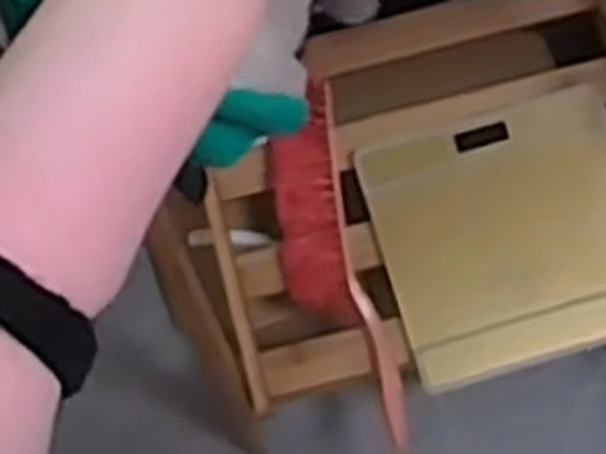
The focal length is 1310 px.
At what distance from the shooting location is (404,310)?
1412 mm

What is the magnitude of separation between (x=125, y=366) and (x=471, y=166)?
454 millimetres

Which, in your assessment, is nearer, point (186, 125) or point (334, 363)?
point (186, 125)

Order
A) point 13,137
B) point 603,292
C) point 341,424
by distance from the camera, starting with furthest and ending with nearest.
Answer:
point 341,424
point 603,292
point 13,137

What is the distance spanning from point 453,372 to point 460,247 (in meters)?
0.143

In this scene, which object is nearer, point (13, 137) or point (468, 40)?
point (13, 137)

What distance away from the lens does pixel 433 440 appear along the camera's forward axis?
1605mm

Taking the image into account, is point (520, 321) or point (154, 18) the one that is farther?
point (520, 321)

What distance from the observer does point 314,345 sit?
4.668 ft

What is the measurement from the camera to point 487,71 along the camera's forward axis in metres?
1.457

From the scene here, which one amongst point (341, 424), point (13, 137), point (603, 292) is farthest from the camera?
point (341, 424)

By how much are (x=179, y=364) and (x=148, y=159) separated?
1132 millimetres

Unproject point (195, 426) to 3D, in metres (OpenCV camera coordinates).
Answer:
(-0.127, 0.235, 1.548)

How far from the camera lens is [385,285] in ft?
4.654

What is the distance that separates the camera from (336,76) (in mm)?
1447

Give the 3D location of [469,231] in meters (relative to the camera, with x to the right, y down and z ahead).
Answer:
(0.184, 0.005, 1.444)

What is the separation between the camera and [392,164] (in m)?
1.455

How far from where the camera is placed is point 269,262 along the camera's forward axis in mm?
1440

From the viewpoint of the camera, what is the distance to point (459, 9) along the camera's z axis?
1.445 m

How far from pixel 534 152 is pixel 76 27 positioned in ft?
3.589

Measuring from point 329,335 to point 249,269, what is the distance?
0.114 m

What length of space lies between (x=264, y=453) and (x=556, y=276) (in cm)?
42.3

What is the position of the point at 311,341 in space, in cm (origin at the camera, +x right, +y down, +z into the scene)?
(0.9, 12.5, 142.5)
